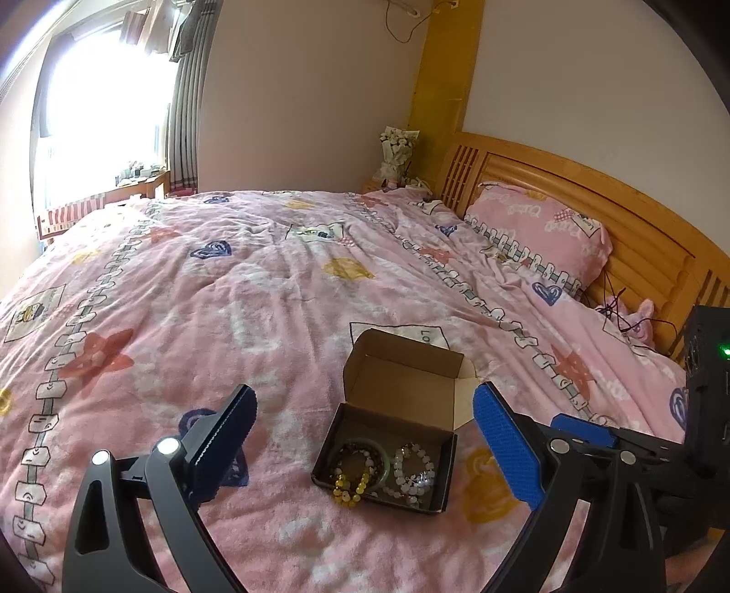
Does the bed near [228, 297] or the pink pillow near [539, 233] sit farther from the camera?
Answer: The pink pillow
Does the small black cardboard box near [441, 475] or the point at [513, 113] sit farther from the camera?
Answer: The point at [513, 113]
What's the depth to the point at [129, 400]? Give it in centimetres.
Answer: 27.5 centimetres
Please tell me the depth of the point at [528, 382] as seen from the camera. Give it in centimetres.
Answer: 45.9 centimetres
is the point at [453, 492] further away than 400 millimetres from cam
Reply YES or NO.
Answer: NO
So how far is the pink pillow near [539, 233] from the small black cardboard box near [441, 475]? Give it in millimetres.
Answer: 980 millimetres
